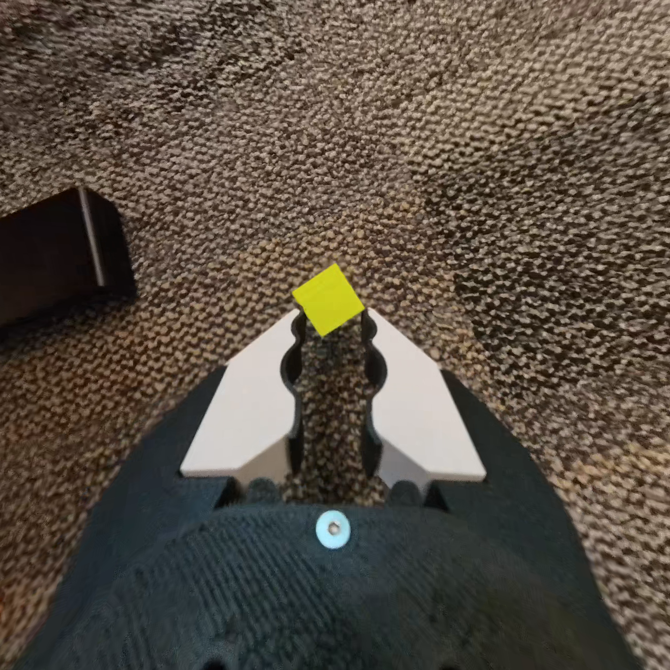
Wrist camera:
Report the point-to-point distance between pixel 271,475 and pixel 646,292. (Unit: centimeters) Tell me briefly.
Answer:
Just about 22.3cm.
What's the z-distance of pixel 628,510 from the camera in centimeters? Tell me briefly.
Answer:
Close to 15.0cm.
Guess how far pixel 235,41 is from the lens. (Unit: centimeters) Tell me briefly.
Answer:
Maybe 22.0cm.
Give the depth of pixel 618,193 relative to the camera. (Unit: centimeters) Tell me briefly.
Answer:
Depth: 16.9cm.
